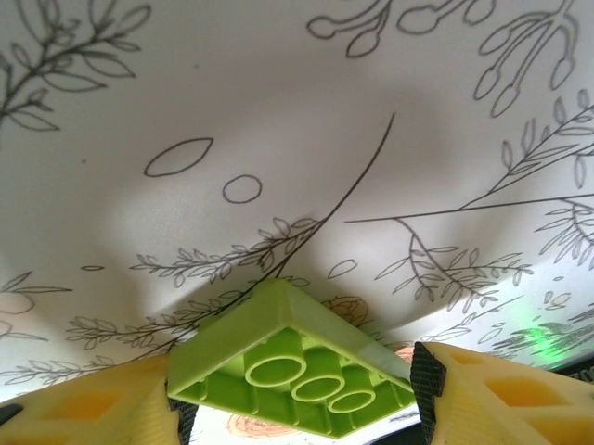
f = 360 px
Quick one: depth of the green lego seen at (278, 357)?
Estimated at 0.071 m.

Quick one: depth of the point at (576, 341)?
Estimated at 0.136 m.

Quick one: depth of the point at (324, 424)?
Estimated at 0.103 m.

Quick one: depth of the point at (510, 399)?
Estimated at 0.071 m.

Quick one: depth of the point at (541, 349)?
Estimated at 0.134 m.

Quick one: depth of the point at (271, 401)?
Estimated at 0.090 m.

